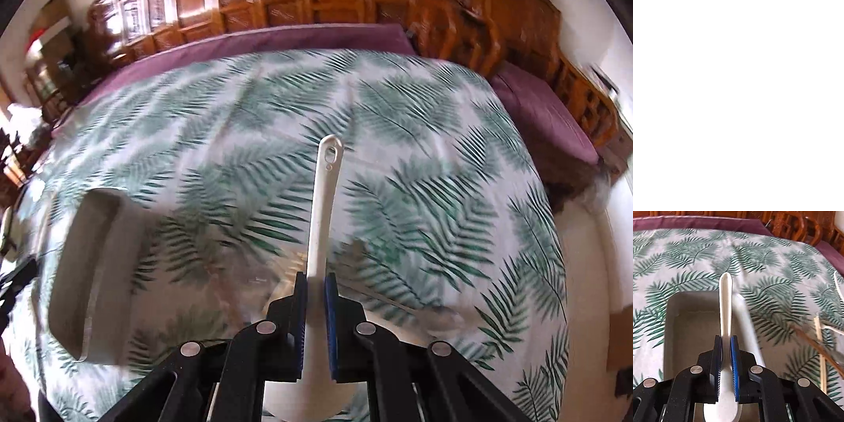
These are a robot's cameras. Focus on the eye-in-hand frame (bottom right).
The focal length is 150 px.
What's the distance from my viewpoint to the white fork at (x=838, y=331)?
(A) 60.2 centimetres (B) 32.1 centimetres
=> B
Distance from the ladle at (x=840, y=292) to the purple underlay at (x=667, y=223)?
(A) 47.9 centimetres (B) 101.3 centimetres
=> B
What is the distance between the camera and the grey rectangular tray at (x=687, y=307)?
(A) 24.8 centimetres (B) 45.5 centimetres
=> A
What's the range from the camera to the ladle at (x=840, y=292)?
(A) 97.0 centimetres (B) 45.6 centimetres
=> B
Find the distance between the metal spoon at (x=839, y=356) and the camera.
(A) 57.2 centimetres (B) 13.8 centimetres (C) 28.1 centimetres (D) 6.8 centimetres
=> C
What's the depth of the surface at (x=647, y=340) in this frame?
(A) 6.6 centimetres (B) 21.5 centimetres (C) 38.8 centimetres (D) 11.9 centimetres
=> B
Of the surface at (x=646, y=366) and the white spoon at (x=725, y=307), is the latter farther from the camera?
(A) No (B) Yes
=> A
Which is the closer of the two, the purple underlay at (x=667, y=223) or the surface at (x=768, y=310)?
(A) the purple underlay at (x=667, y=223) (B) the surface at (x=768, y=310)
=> B
